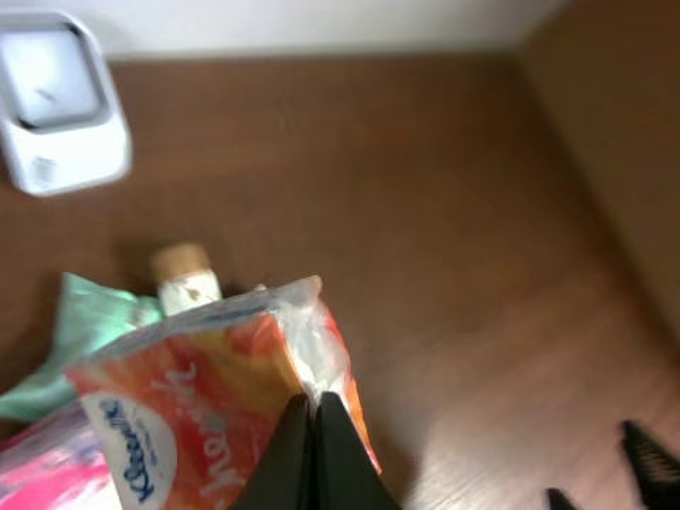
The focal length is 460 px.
estimated depth of the spot at pixel (132, 444): 114 mm
the spot at pixel (618, 149) depth value: 817 mm
estimated depth of the spot at pixel (663, 223): 794 mm
depth to the spot at pixel (517, 449): 551 mm
depth reading for the spot at pixel (544, 425): 587 mm
measured depth of the spot at pixel (81, 479): 270 mm
